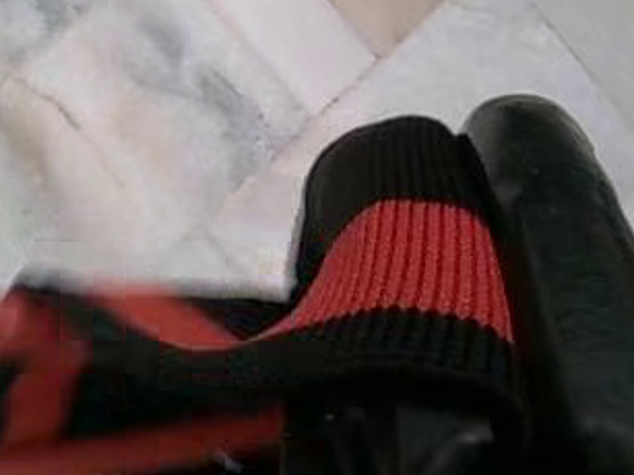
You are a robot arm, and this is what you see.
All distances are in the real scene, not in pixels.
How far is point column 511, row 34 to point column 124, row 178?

19.3 inches

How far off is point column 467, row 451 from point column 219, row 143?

32.8 inches

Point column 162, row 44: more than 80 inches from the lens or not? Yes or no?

No

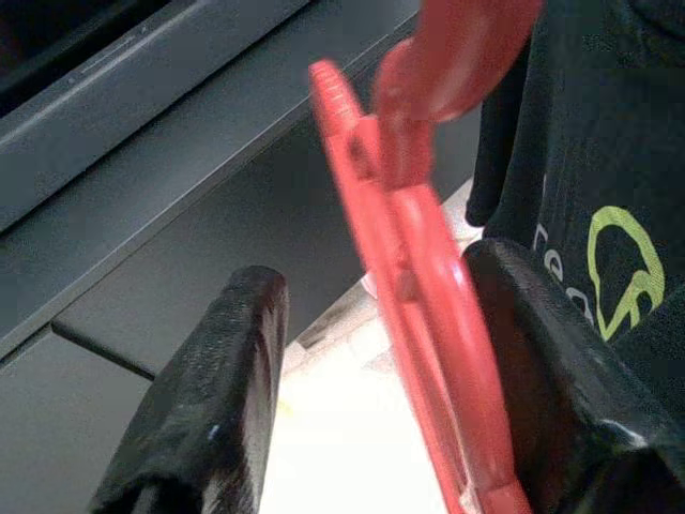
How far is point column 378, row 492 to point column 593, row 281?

24.6 inches

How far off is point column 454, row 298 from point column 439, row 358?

0.4 inches

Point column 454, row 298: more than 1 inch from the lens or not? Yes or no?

Yes

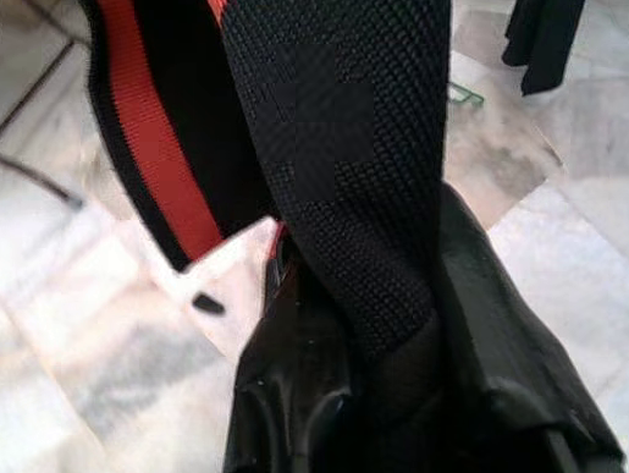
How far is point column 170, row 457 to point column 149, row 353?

7.4 inches

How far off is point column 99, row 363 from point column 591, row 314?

34.3 inches

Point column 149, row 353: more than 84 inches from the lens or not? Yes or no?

No

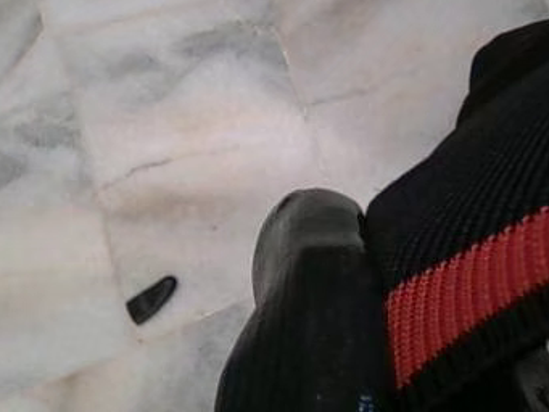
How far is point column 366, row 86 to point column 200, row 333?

13.6 inches

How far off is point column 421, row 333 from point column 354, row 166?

27.5 inches

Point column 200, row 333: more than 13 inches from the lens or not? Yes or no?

Yes

